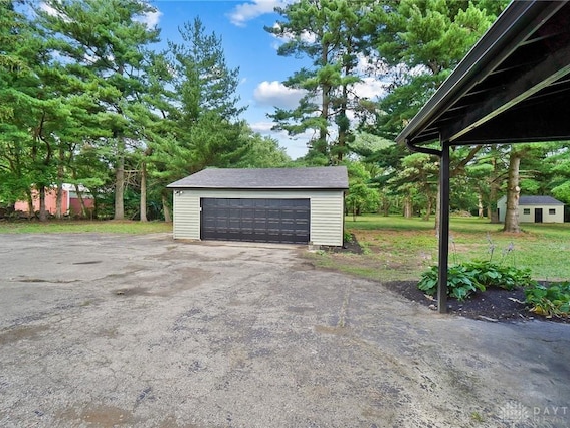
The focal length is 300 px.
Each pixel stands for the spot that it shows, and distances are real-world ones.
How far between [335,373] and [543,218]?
31951 millimetres

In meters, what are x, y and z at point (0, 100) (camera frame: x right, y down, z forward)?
(-12.85, -5.13, 13.49)

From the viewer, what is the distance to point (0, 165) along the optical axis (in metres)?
16.9

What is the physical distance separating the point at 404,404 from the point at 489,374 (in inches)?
34.8

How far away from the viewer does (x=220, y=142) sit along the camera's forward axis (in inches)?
656

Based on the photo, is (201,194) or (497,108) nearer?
(497,108)

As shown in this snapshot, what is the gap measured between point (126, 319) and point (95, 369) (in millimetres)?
1131

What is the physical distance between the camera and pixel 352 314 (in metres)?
3.73

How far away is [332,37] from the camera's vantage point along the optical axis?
15855 mm

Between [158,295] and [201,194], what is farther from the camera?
[201,194]

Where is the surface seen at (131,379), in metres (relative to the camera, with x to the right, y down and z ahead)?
(-1.21, 1.29, 2.33)

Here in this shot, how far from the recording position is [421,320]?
350 cm

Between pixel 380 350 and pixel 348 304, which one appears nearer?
pixel 380 350

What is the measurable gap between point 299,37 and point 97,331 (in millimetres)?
18149

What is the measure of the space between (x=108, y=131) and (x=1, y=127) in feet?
14.8

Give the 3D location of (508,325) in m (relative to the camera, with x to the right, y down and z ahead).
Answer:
(2.51, 1.26, 3.29)

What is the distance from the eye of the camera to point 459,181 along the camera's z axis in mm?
16585

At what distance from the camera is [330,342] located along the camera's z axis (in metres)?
2.95

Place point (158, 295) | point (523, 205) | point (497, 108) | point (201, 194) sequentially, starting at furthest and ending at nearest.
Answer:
point (523, 205)
point (201, 194)
point (158, 295)
point (497, 108)

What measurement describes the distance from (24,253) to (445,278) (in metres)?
10.1

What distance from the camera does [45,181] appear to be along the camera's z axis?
16.3 meters

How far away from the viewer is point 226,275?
234 inches

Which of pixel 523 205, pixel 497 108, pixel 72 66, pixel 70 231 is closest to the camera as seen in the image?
pixel 497 108
